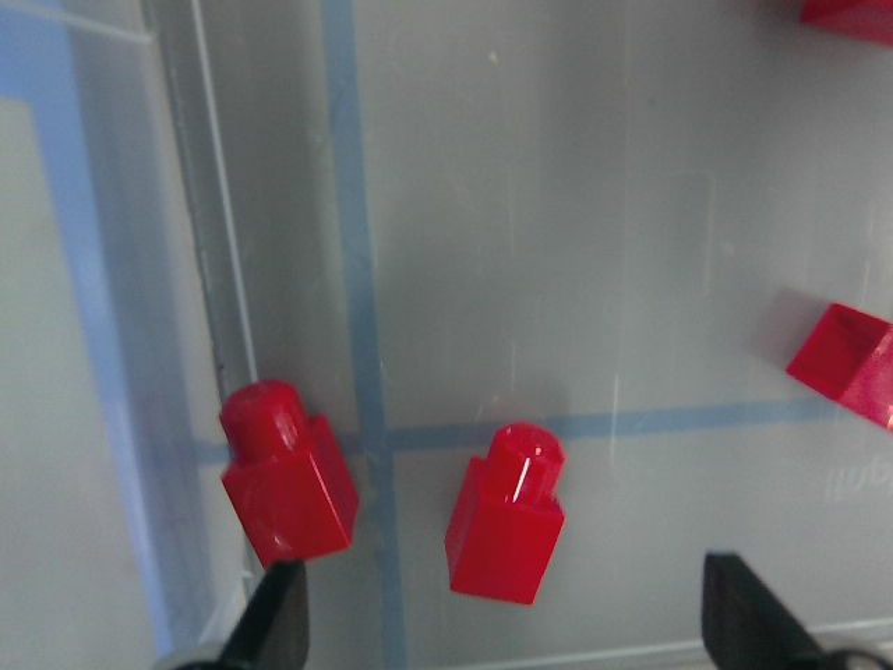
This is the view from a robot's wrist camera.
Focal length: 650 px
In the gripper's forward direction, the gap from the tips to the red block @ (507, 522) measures 5.3 centimeters.
